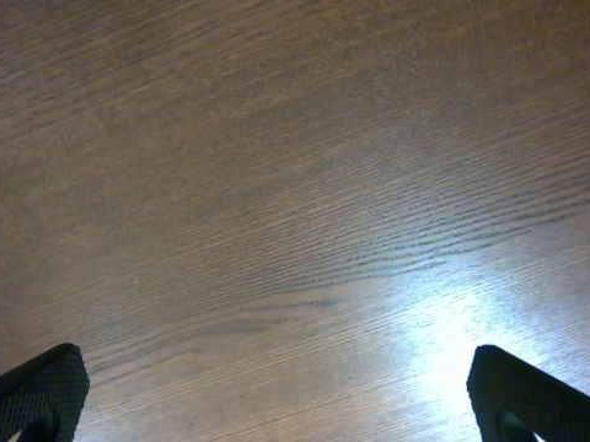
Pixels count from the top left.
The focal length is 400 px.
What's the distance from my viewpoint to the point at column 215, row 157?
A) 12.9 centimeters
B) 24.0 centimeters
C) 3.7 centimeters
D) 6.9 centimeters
B)
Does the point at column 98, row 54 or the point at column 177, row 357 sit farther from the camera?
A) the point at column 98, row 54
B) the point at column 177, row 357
B)
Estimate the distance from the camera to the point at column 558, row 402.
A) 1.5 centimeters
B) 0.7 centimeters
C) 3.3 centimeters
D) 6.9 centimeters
D)
